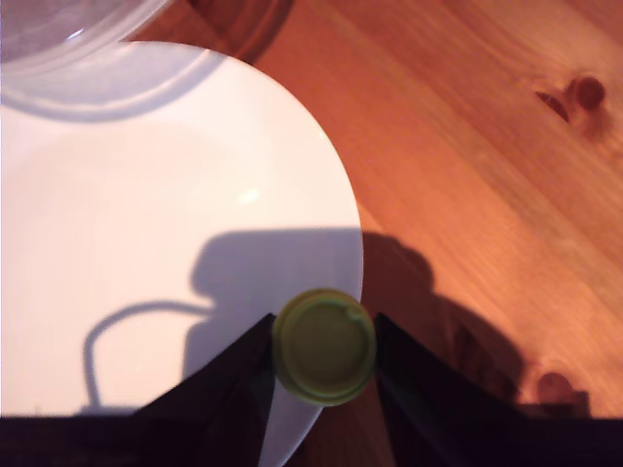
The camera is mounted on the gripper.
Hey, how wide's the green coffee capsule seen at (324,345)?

0.027 meters

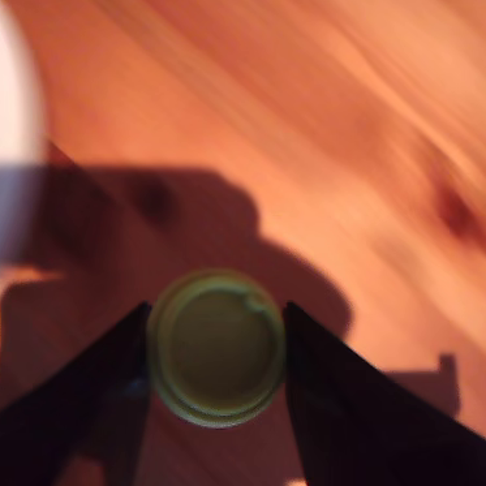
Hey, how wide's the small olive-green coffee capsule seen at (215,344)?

0.027 meters

